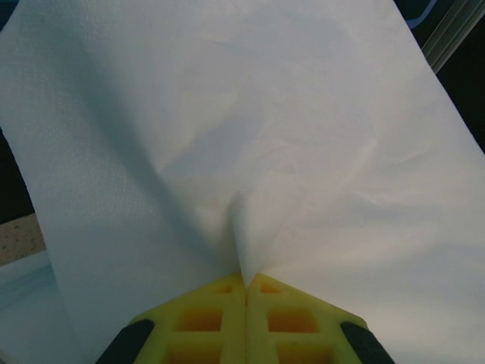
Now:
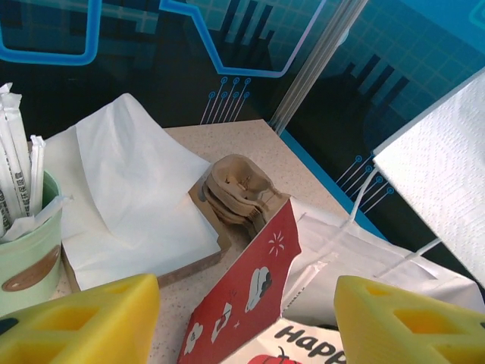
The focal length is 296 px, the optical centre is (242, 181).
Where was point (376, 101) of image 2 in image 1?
out of view
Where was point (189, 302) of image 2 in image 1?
out of view
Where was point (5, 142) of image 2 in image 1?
out of view
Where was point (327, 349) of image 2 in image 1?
out of view
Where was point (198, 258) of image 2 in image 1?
out of view
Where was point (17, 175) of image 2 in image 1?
out of view
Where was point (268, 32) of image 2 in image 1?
out of view
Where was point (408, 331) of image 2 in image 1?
on the gripper
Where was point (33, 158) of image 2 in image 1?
out of view
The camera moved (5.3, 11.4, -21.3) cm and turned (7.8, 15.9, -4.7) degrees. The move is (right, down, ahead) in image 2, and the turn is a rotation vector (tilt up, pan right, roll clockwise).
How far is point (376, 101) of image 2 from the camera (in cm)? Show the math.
Same point in image 1: out of view, so can't triangulate
Depth ≈ 70.1 cm
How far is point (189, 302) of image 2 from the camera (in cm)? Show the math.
Same point in image 1: out of view, so can't triangulate
Depth ≈ 42.3 cm
